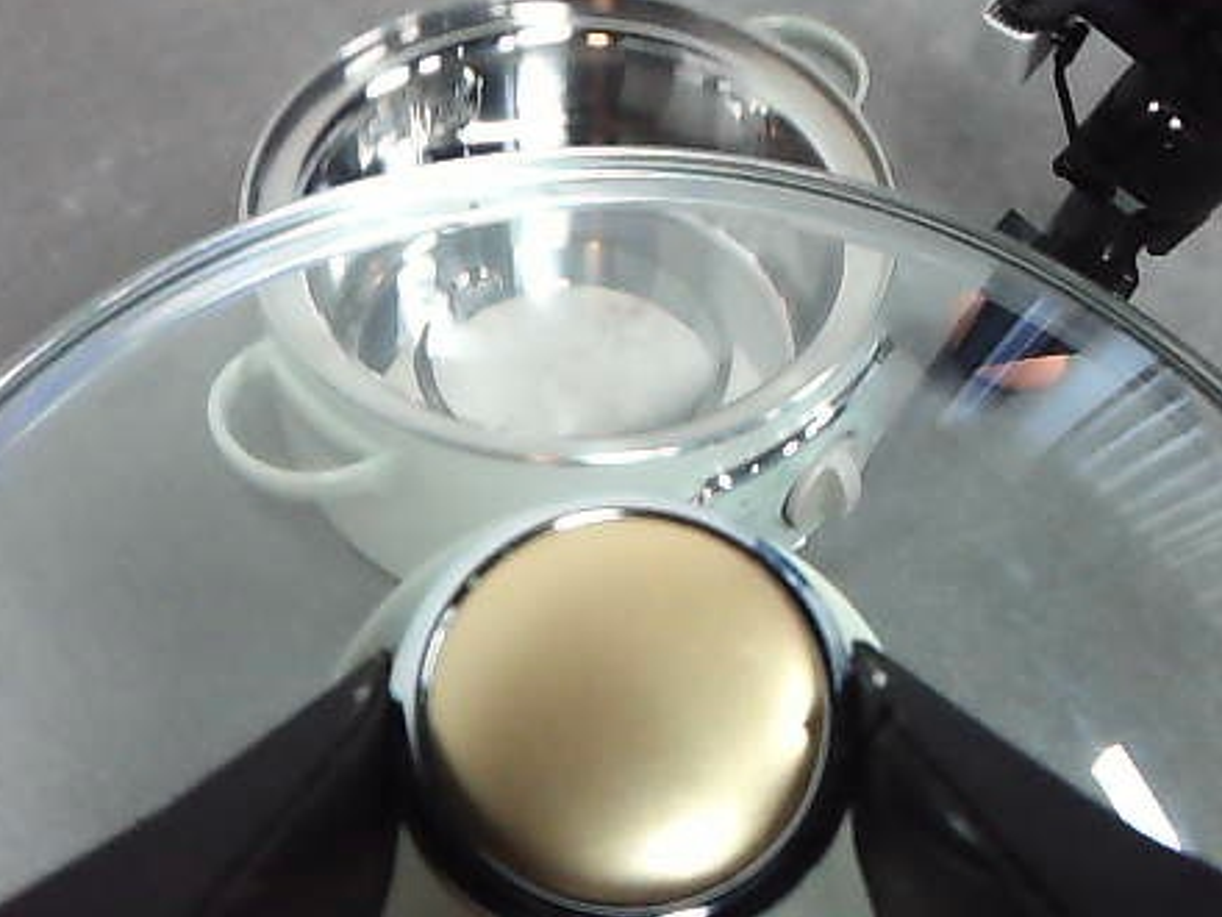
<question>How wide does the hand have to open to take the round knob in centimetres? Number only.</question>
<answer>3.6</answer>
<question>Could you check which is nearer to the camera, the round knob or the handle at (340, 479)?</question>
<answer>round knob</answer>
